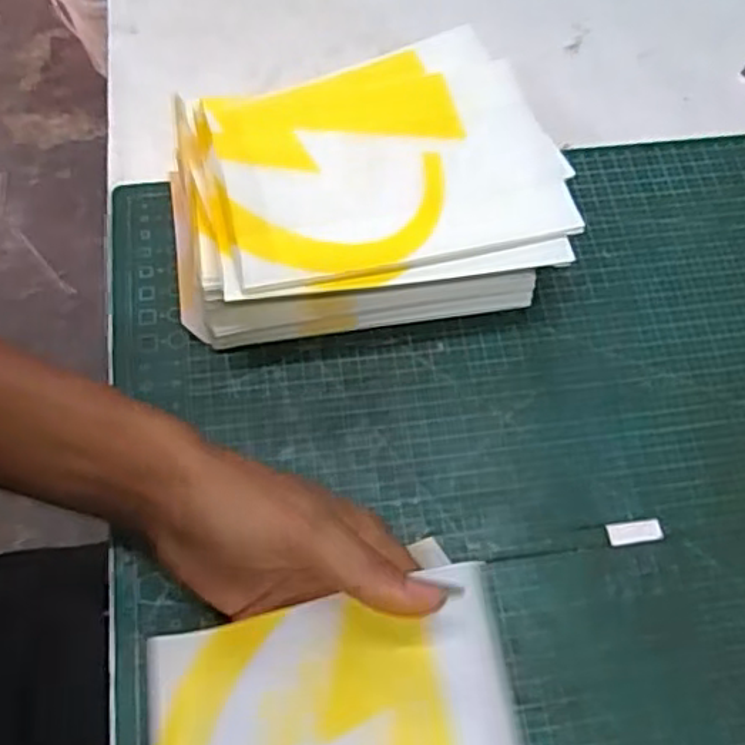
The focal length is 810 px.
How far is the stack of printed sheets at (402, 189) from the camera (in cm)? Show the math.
Opposite edges: (174, 237), (571, 168)
Actual size ≈ 22.4 cm
Size in the image = √((571 − 174)² + (237 − 168)²) = 403 px
Depth = focal length × actual size / size in the image = 810 × 22.4 / 403 = 45.0 cm
